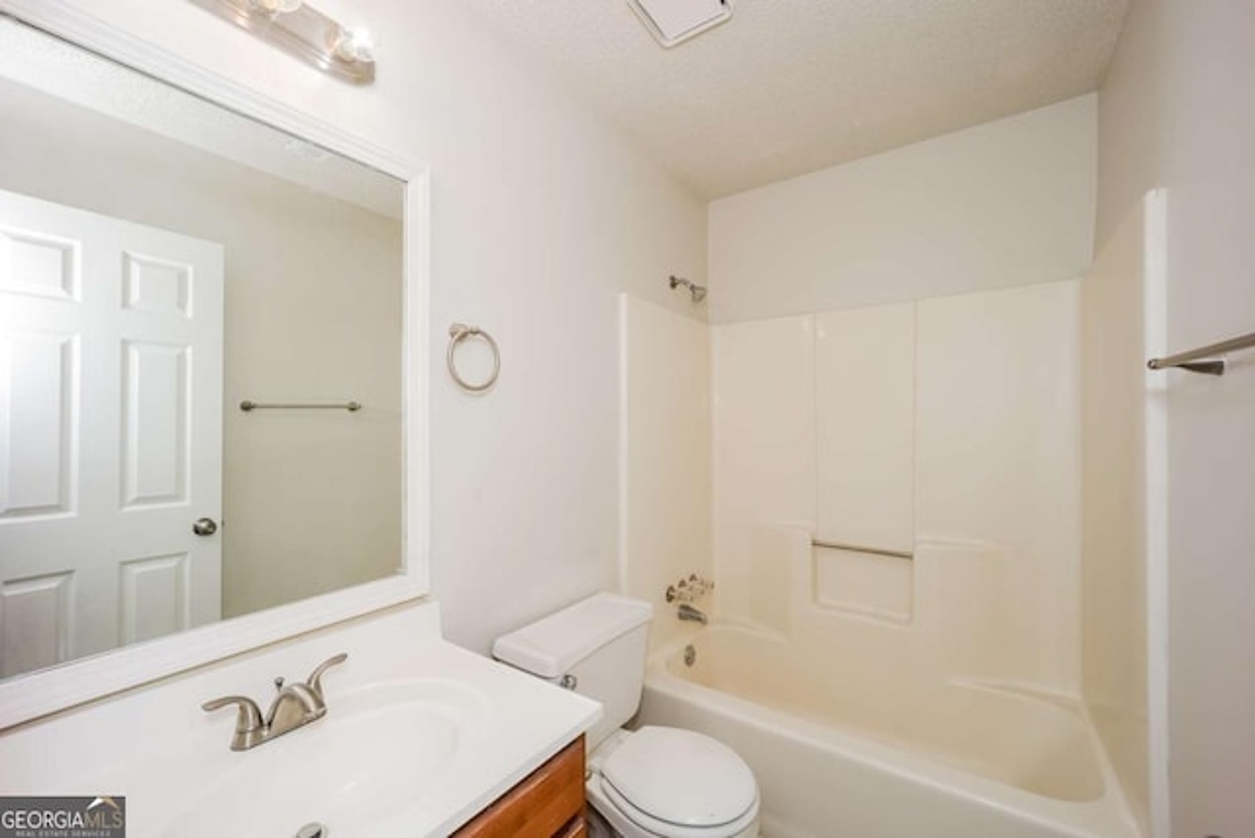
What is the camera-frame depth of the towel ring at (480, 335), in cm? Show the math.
Edge pixels: (473, 325), (473, 394)
Physical size across the line of sight: about 18.1 cm
Apparent size = 394 - 325 = 69 px
Focal length: about 490 px
Depth = focal length * physical size / apparent size = 490 * 18.1 / 69 = 128.5 cm
